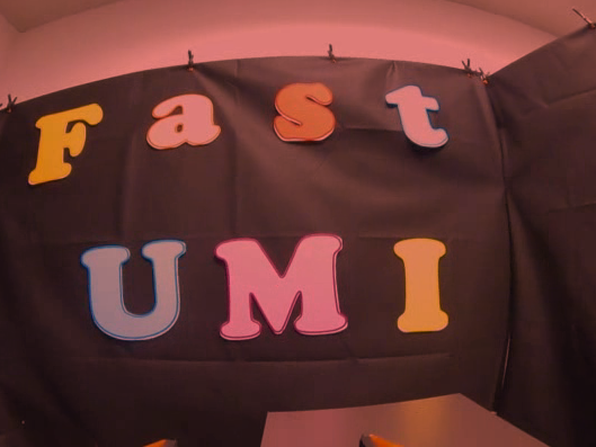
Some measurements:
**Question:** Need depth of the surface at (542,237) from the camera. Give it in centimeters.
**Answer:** about 94.9 cm

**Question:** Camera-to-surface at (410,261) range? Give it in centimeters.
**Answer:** about 104.1 cm

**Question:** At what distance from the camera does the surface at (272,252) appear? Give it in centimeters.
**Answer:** about 103.4 cm

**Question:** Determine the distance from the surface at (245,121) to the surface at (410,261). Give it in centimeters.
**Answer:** about 71.0 cm

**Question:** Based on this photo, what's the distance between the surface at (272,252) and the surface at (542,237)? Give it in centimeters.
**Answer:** about 82.4 cm

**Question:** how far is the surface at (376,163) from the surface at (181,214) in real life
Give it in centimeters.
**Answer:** about 62.0 cm

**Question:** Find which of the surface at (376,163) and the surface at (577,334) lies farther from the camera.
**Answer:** the surface at (376,163)

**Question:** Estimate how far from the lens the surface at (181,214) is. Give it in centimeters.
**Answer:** about 104.6 cm

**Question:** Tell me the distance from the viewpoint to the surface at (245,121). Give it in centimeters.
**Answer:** about 114.7 cm

